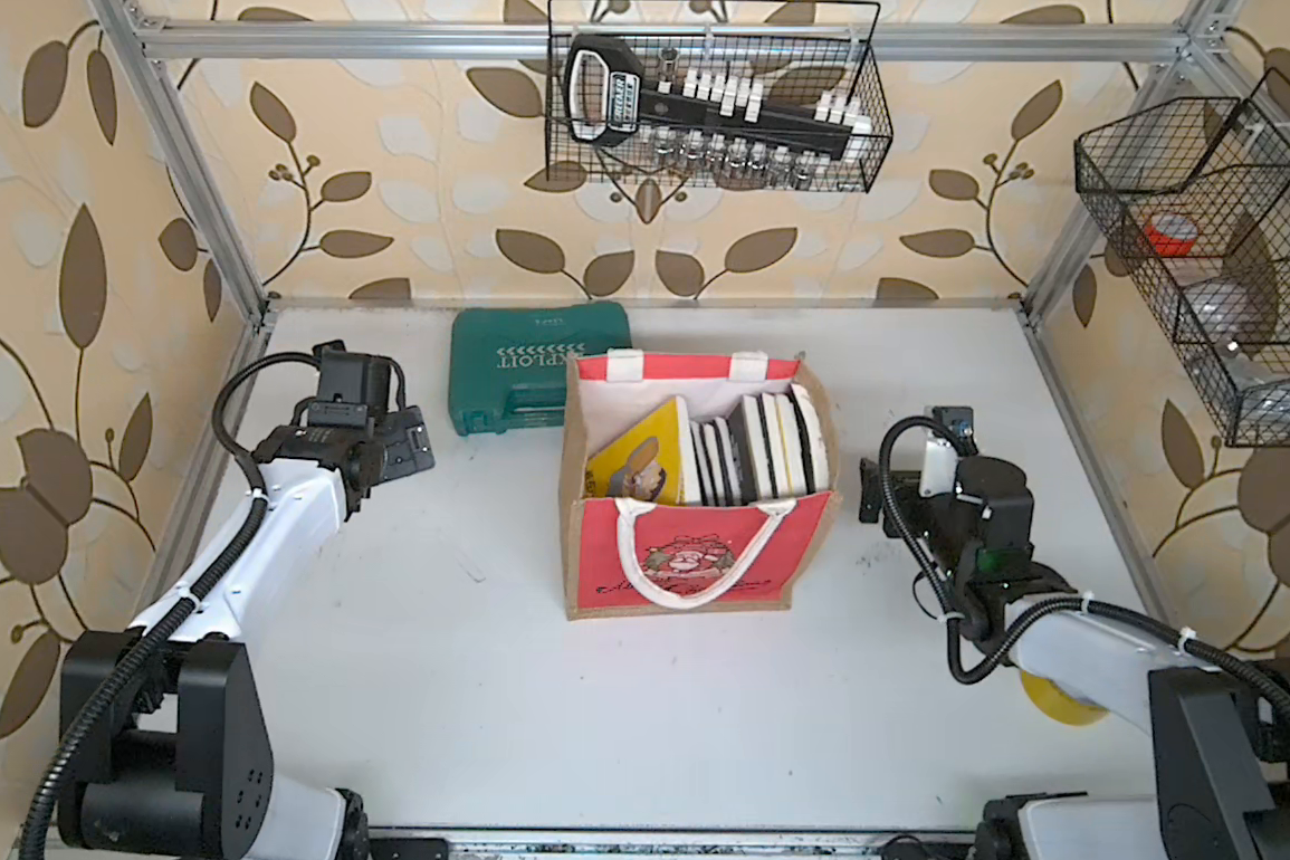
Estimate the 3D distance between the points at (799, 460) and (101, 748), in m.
0.614
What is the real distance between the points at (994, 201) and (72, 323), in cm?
112.8
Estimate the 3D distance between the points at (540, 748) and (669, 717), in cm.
35.9
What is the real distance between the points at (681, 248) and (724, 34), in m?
0.332
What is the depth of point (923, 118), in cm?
102.4
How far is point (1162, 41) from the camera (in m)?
0.917
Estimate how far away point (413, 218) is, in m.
1.146
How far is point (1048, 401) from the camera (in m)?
1.109
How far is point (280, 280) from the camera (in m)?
1.229
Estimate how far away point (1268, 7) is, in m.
0.853
